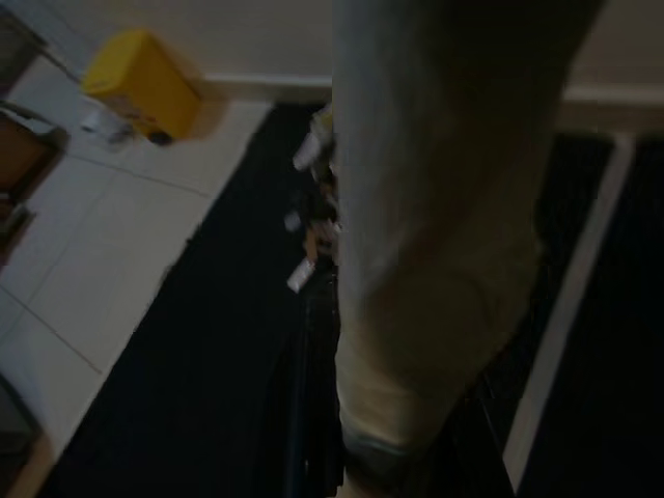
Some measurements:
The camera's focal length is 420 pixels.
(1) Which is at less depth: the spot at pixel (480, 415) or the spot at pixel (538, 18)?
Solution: The spot at pixel (538, 18).
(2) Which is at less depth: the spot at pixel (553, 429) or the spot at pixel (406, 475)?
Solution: The spot at pixel (406, 475).
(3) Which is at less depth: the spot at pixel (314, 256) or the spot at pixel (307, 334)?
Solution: The spot at pixel (307, 334).
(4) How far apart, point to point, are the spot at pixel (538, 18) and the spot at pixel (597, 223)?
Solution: 82.7 centimetres.
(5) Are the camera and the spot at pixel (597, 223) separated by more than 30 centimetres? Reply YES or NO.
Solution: YES.
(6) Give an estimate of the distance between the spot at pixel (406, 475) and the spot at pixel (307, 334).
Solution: 2.9 centimetres.
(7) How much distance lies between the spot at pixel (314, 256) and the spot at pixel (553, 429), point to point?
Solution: 53.9 centimetres.
